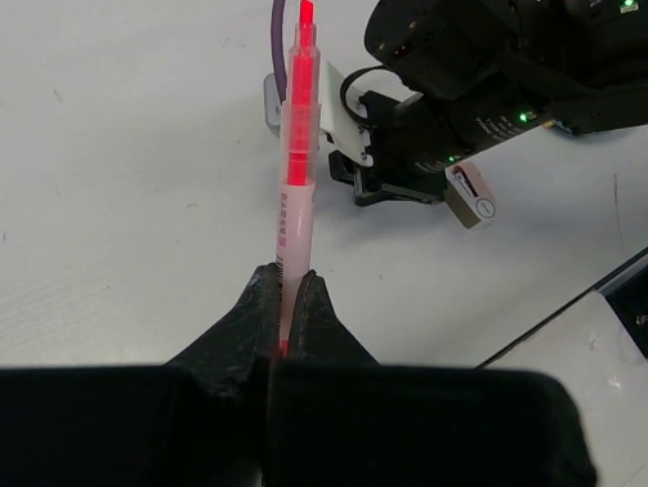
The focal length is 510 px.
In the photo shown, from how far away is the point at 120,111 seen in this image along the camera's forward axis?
1.437 feet

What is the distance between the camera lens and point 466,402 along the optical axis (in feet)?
0.109

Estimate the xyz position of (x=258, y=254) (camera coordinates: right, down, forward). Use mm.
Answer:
(-56, 9, 429)

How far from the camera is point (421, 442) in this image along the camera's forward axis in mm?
32

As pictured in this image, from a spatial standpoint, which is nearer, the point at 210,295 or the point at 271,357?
the point at 271,357

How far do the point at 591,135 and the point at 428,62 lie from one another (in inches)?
16.26

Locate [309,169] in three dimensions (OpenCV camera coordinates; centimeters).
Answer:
(-0.4, -1.9, 13.2)

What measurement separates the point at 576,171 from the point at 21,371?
24.26 inches

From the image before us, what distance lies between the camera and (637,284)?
1.710 feet

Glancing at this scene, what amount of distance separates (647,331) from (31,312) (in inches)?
21.80

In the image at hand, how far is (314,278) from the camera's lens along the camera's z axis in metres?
0.135

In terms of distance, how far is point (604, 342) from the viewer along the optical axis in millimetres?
490

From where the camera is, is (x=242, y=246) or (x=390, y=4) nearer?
(x=390, y=4)

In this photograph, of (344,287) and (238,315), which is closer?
(238,315)

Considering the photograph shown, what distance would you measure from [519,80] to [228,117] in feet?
0.913

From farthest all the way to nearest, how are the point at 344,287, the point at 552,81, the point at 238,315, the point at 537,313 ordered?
the point at 537,313
the point at 344,287
the point at 552,81
the point at 238,315

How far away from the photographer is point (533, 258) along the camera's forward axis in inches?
20.00

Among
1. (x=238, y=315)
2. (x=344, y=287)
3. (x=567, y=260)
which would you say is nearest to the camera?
(x=238, y=315)

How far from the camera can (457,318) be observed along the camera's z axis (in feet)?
1.513

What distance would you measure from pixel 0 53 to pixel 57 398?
1.658 feet

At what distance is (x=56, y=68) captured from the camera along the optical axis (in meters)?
0.435

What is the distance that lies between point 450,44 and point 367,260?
230 millimetres

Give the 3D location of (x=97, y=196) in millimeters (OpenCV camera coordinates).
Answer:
(-186, -38, 408)
